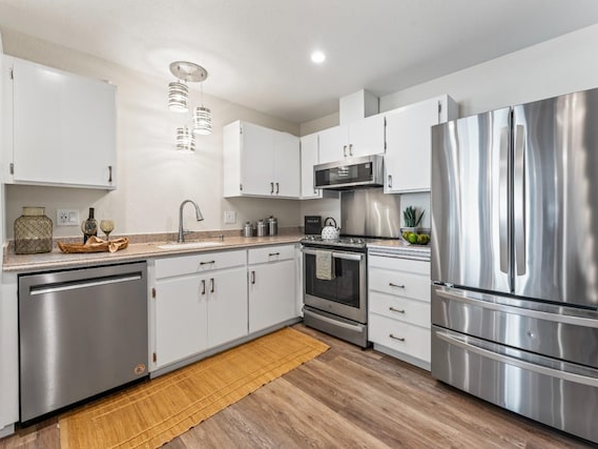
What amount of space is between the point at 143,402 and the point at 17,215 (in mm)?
1562

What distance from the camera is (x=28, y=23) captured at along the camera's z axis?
196 cm

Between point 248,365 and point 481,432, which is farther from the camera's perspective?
point 248,365

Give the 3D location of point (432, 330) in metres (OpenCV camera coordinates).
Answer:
(0.94, 0.75, 2.00)

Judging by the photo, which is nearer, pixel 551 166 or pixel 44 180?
pixel 551 166

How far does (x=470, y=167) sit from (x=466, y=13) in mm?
994

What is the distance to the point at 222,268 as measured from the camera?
2.43 m

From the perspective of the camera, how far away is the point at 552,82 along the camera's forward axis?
6.88 feet

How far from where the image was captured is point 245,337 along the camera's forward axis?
265 centimetres

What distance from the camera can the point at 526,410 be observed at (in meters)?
1.56

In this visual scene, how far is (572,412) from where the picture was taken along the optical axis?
4.70ft

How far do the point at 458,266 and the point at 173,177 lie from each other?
257cm

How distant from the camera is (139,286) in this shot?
6.46 ft

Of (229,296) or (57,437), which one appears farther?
(229,296)

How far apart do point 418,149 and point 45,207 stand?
297 centimetres

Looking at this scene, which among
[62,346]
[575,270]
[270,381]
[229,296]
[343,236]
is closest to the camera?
[575,270]

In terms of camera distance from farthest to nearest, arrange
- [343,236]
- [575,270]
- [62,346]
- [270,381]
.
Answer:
[343,236], [270,381], [62,346], [575,270]

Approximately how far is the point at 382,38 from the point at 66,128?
2308mm

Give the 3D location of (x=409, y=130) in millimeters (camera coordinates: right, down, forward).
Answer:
(976, -824, 2506)

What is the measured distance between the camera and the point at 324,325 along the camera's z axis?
282 centimetres

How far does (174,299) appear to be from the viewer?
7.05 ft

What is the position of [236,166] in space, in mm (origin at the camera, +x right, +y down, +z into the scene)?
(-661, -619, 3098)

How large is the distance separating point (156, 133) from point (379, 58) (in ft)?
6.88
